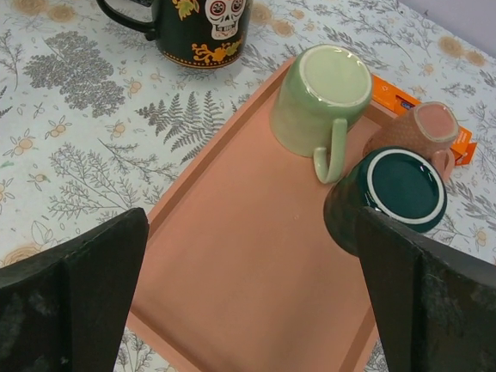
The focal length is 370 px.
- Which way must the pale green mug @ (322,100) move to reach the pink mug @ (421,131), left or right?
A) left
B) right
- B
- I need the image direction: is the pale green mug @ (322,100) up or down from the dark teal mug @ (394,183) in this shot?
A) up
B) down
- A
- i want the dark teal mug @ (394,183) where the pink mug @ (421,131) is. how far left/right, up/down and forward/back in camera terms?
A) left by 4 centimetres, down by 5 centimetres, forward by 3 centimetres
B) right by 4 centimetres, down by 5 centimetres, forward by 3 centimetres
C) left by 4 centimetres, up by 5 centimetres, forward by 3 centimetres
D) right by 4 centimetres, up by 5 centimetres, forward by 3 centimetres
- D
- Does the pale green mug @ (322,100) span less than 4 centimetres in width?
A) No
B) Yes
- A
